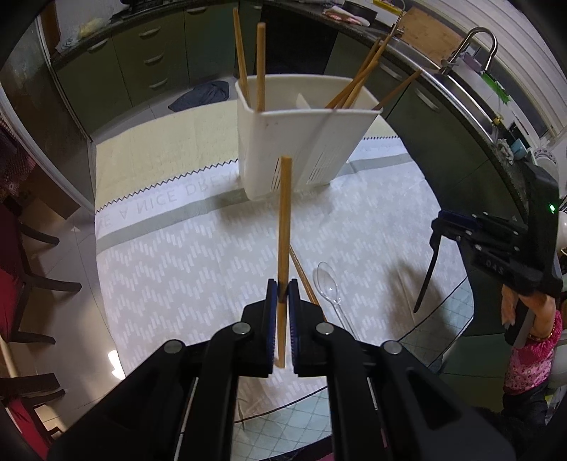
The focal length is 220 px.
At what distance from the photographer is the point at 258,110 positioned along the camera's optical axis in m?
0.149

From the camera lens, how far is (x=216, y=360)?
0.202 feet

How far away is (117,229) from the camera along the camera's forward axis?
0.251m

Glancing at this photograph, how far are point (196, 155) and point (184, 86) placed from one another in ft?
5.065

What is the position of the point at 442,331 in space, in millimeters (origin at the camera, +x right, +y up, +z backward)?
(281, -170, -274)

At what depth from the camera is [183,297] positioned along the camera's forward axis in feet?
0.787

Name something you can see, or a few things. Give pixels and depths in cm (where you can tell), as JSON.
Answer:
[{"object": "white utensil holder", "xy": [301, 149], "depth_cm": 21.3}, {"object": "white patterned cloth", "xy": [177, 269], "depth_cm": 25.0}, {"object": "sink tap", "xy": [495, 44]}, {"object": "wooden chopstick", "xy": [285, 220], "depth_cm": 13.2}]

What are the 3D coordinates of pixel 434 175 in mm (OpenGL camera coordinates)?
(637, 240, -720)

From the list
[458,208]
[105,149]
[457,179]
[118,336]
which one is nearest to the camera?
[118,336]

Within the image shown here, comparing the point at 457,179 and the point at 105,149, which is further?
the point at 457,179

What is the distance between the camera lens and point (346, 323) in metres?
0.260

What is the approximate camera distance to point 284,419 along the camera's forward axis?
0.663ft

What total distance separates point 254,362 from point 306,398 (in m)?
0.226

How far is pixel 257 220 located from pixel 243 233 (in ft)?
0.085

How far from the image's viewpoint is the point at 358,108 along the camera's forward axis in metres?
0.213

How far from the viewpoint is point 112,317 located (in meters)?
0.210

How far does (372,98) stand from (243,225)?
0.738 ft

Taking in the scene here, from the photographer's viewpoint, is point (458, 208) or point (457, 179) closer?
point (457, 179)
